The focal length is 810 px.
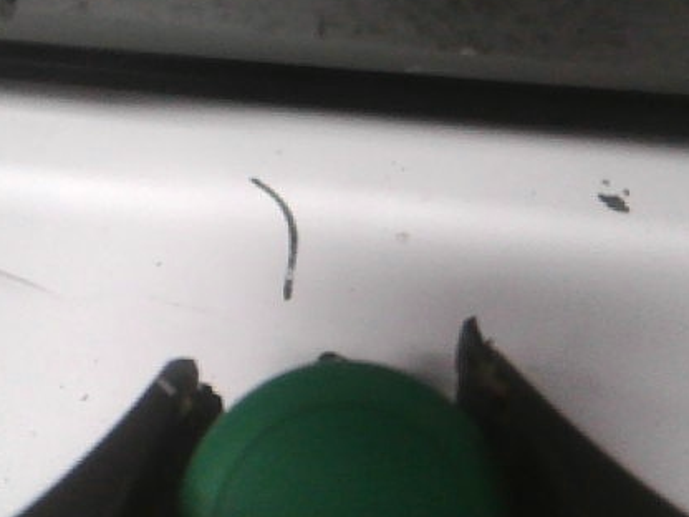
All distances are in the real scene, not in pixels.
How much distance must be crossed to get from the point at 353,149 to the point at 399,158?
1.0 cm

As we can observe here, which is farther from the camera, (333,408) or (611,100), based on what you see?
(611,100)

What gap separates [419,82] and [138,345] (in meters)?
0.08

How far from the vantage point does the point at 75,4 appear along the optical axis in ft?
0.41

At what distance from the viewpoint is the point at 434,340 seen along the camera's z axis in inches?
6.83

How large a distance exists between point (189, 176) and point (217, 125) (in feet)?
0.04

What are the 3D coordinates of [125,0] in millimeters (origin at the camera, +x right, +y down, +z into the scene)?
(-34, -40, 122)

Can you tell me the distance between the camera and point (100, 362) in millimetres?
171

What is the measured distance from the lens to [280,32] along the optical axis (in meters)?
0.13

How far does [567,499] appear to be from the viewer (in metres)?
0.08

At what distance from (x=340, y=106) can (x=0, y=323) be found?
8.6 centimetres

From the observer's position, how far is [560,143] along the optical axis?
181 millimetres

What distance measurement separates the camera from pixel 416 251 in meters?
0.18

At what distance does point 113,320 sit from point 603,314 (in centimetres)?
10.3

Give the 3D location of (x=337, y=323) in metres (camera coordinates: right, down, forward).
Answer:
(-0.002, 0.014, 0.173)

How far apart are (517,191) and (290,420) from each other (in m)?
0.10

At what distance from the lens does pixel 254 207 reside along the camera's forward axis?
177 mm

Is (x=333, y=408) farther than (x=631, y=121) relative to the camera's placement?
No

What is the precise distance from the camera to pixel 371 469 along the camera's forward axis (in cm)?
9.0

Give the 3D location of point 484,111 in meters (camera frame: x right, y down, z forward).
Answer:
(0.031, -0.033, 0.182)

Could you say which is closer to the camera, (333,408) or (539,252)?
(333,408)
